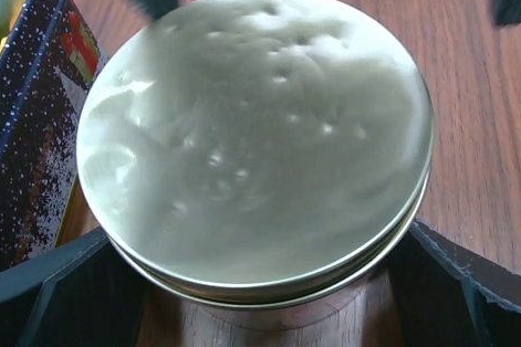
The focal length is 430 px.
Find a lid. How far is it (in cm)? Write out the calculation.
Position in the image: (253, 133)
Endpoints: (82, 185), (427, 91)
Size in pixels = sqrt((427 - 82)^2 + (185 - 91)^2) = 358 px
Real size: about 7.9 cm
Depth = focal length * real size / size in pixels = 430 * 7.9 / 358 = 9.5 cm
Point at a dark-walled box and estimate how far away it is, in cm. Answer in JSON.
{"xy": [0, 155], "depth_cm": 12.5}
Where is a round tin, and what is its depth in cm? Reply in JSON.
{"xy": [266, 303], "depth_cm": 9.0}
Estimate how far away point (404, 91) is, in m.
0.099
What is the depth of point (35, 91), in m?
0.142
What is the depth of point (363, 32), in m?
0.109
